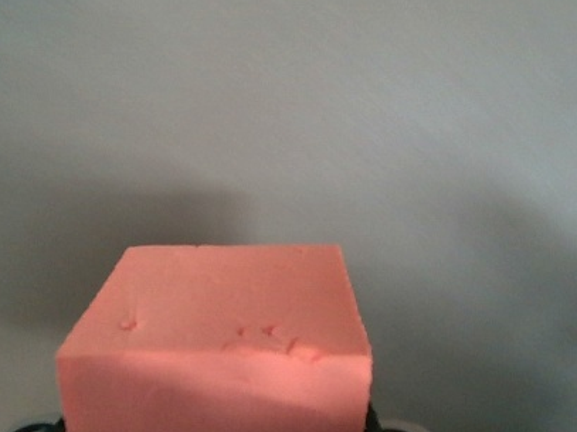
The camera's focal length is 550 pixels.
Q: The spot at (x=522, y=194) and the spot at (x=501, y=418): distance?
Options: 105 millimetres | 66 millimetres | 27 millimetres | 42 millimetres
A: 105 millimetres
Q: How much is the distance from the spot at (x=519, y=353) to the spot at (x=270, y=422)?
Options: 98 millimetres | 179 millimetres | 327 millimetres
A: 179 millimetres
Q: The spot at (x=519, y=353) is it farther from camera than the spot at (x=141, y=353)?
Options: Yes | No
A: Yes
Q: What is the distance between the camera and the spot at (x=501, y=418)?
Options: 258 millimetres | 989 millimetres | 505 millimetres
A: 258 millimetres
